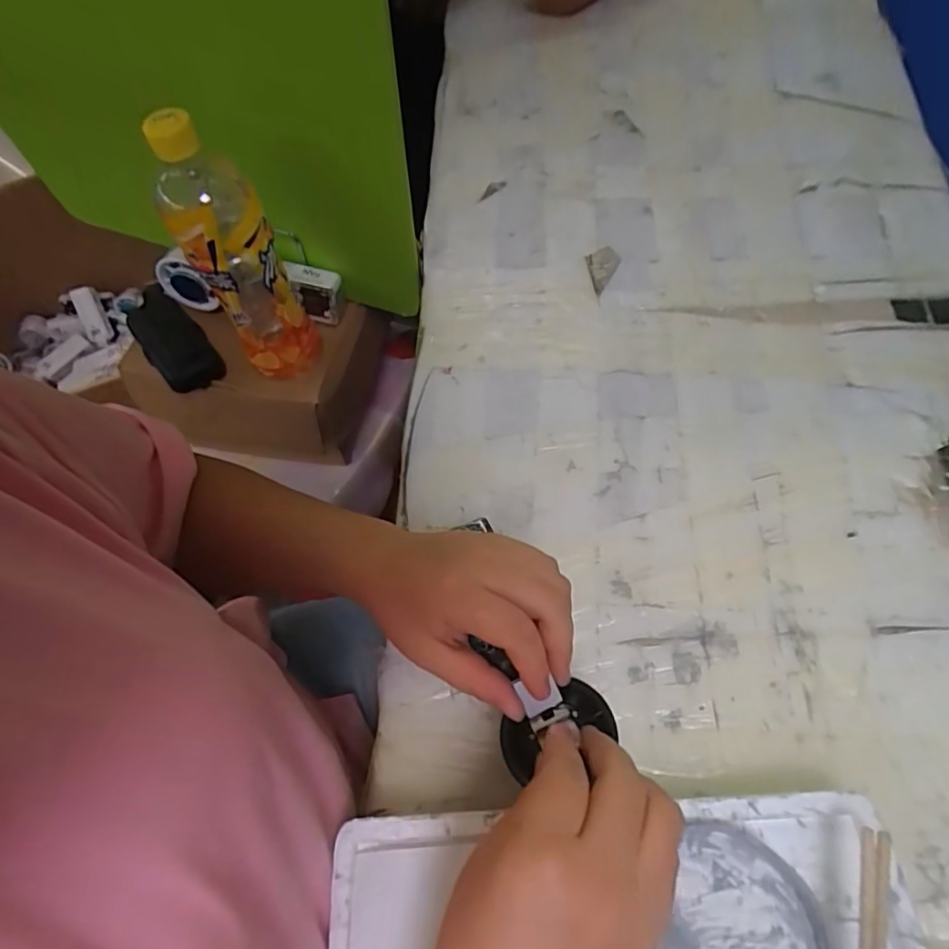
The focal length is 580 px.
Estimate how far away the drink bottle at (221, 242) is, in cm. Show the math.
Endpoints: (157, 109), (291, 376)
True span ≈ 23.1 cm
Span in the image = √((291 - 157)² + (376 - 109)²) = 299 px
Depth = focal length × true span / span in the image = 580 × 23.1 / 299 = 44.8 cm
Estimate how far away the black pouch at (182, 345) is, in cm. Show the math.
Endpoints: (143, 289), (221, 380)
True span ≈ 10.8 cm
Span in the image = √((221 - 143)² + (380 - 289)²) = 120 px
Depth = focal length × true span / span in the image = 580 × 10.8 / 120 = 52.2 cm
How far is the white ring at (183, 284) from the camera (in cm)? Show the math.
Endpoints: (167, 252), (215, 312)
True span ≈ 7.3 cm
Span in the image = √((215 - 167)² + (312 - 252)²) = 77 px
Depth = focal length × true span / span in the image = 580 × 7.3 / 77 = 55.0 cm
